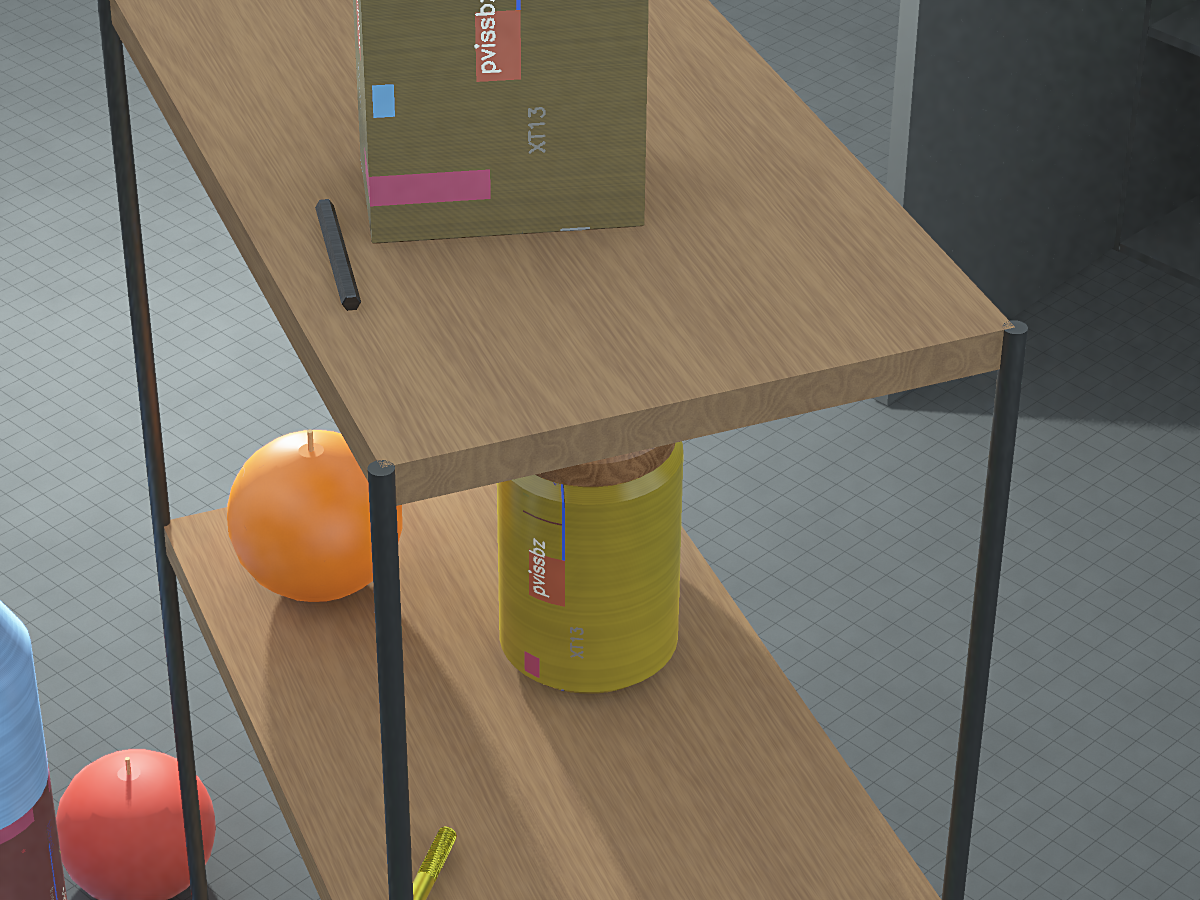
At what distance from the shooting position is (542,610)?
119.5 centimetres

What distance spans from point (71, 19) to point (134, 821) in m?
1.06

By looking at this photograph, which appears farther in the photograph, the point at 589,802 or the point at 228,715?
the point at 228,715

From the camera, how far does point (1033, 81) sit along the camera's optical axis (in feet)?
6.17

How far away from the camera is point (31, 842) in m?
1.37

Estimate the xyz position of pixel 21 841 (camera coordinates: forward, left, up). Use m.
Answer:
(1.361, 0.276, -0.187)

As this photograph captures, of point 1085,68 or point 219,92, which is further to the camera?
point 1085,68

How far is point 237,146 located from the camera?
105.3cm

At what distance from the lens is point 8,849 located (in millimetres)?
1356

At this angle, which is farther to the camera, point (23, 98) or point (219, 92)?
point (23, 98)

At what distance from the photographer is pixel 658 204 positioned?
1022 millimetres

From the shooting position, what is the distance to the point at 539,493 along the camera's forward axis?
1.16 metres

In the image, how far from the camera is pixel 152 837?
1.48 metres

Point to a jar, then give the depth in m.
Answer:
[592,570], 1.176 m

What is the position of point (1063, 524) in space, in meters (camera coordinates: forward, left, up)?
(1.804, -0.293, -0.047)

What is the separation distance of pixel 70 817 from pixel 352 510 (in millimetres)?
348

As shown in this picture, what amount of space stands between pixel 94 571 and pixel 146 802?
30.6 centimetres

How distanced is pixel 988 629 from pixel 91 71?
1418 millimetres
